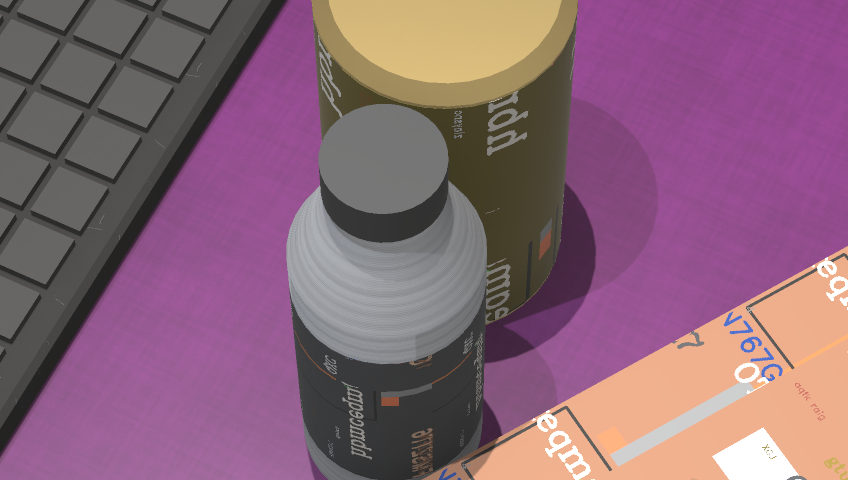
Roughly how far is the bottle at pixel (388, 302) from pixel (583, 21) in the actual scene, in centimetres?
19.5 cm
Which is nearer to us in this shot, pixel (377, 381) or pixel (583, 21)?
pixel (377, 381)
How much distance lies between pixel (553, 123) and pixel (74, 176), point to point, in centimetres?
15.2 cm
For this image, determine the depth of pixel (553, 123). Answer in centimetres.
67.9 cm
what is distance of the bottle at pixel (388, 302) to the camera
Answer in centimetres.
63.3 cm
Distance from pixel (59, 111) to pixel (495, 469), in centimetres?
16.8 cm
Find the depth of pixel (59, 111). Answer in centimetres.
76.5 cm
Can you tell how far pixel (762, 324) is from the camera, in centimetres?
72.6 cm
